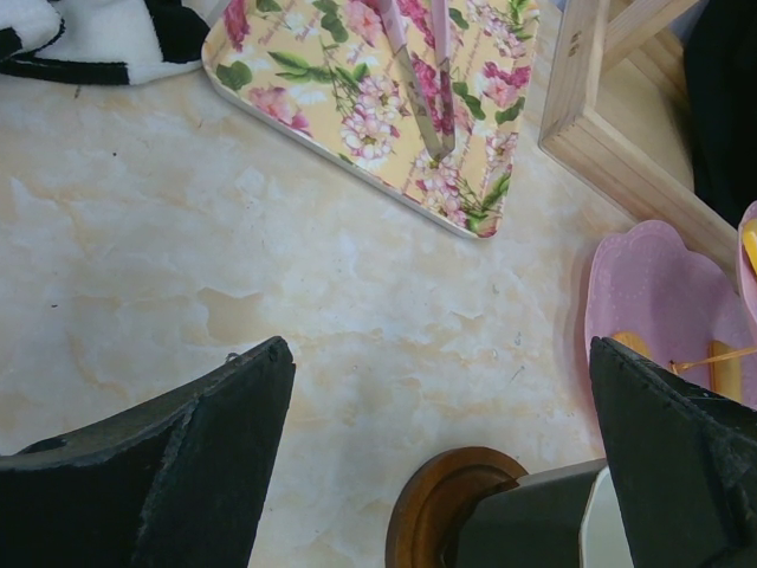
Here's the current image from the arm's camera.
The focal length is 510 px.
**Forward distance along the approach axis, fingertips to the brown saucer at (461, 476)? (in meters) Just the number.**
0.022

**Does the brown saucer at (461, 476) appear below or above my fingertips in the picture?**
below

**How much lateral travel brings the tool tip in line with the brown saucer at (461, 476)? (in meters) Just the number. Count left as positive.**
-0.012

